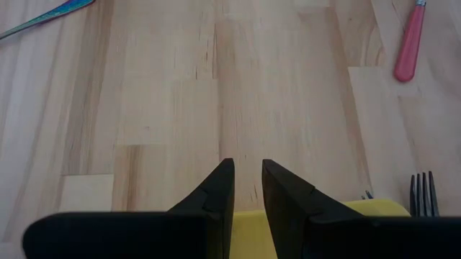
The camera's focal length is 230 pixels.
Q1. Which way to the black fork at (423, 198) from the tool tip, left or right?
A1. Hmm, right.

Q2. Which direction along the image's vertical axis must the gripper shift to point at the black fork at (423, 198)?
A2. Move down in the image.

Q3. Report the distance the black fork at (423, 198) lies ahead of the fingertips along the gripper's heading. (Unit: cm) Roughly is fine.
A3. 8 cm from the fingertips.

